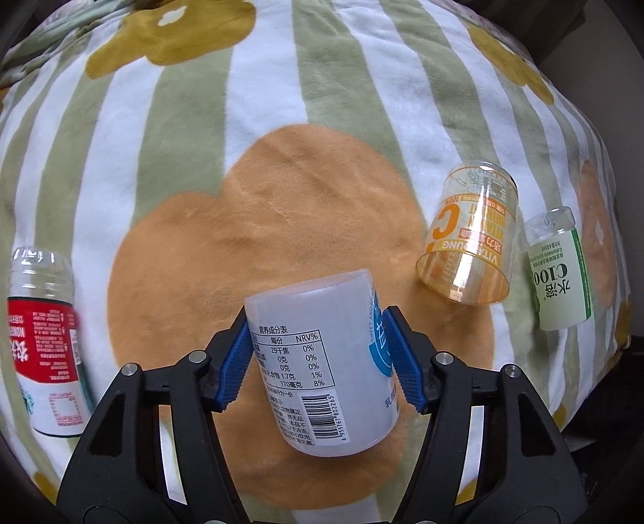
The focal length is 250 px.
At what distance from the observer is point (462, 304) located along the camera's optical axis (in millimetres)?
160

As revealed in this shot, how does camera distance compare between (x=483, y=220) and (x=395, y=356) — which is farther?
(x=483, y=220)

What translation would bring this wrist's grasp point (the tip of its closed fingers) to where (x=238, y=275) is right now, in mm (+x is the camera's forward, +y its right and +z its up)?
(14, -51, 18)

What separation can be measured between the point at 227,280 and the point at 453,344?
16.1cm

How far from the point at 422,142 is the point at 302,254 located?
14.4cm

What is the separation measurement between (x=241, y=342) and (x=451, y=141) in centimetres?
23.8

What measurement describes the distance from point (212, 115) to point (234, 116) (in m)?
0.019

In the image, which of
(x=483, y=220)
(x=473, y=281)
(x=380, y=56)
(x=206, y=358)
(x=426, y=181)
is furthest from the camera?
(x=380, y=56)

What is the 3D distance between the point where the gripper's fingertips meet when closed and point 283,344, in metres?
0.051

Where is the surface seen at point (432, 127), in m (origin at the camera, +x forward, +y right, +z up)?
(0.200, 0.104, 0.113)

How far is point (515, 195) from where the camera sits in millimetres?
125

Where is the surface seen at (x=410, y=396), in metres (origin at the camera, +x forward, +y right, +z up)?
(0.070, 0.030, -0.051)

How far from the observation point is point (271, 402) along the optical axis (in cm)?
9.3

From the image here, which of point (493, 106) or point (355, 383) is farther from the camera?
point (493, 106)

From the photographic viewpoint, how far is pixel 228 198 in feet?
0.504

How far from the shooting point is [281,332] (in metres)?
0.081

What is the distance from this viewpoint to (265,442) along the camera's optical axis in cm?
12.0

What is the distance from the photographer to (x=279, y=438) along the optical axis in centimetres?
12.3

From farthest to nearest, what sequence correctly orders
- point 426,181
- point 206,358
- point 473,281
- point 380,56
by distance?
point 380,56 → point 426,181 → point 473,281 → point 206,358

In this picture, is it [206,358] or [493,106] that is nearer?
[206,358]

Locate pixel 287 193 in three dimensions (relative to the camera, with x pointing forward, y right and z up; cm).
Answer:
(16.2, -2.3, 3.6)

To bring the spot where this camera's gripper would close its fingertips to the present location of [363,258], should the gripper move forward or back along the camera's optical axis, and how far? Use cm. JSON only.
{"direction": "forward", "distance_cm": 2.9}

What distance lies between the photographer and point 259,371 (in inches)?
5.30

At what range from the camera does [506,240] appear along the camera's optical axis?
10.9 cm

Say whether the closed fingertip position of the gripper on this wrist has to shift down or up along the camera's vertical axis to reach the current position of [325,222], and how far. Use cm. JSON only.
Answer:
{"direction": "up", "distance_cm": 5.1}

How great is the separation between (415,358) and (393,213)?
11.6 cm

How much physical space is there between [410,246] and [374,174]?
0.060 metres
